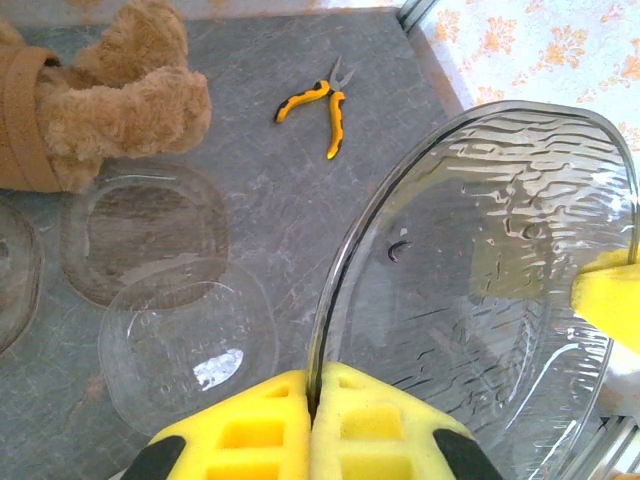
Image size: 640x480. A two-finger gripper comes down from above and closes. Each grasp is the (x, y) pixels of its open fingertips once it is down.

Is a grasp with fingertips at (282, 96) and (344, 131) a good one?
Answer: Yes

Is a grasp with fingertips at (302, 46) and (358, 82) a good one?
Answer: No

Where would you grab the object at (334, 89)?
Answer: [[292, 87], [347, 129]]

